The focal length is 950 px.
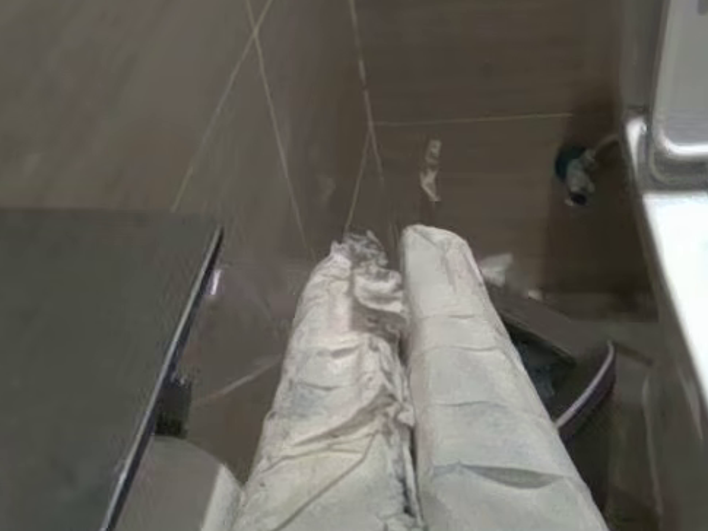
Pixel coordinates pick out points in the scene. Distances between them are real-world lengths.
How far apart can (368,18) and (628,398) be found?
54.6cm

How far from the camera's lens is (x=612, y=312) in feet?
4.214

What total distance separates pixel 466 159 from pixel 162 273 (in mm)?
919

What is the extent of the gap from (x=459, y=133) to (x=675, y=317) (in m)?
0.553

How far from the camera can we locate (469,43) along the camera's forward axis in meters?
1.098

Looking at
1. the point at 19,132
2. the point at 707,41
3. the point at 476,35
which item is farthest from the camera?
the point at 476,35

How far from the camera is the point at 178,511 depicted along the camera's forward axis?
351 millimetres

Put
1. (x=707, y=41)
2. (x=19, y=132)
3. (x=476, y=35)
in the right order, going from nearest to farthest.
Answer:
(x=19, y=132)
(x=707, y=41)
(x=476, y=35)

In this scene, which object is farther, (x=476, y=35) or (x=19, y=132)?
(x=476, y=35)

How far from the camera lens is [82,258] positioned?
318mm

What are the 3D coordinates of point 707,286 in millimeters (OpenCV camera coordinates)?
(246, 16, 680)

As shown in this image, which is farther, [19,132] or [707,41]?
[707,41]

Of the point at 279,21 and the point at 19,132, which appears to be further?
the point at 279,21

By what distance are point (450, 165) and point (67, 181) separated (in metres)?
0.827

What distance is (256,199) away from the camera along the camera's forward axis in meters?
0.713

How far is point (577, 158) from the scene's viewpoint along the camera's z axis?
45.04 inches

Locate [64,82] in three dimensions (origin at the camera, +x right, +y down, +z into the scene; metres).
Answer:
(-0.130, -0.082, 0.423)

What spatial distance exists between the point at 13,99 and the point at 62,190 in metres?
0.053

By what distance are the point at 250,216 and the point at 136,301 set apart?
0.405m

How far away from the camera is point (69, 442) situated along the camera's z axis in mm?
256

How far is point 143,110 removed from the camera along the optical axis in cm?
51.1

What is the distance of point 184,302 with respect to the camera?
0.300 meters

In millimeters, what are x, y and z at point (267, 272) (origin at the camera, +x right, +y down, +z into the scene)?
(-69, 6, 745)
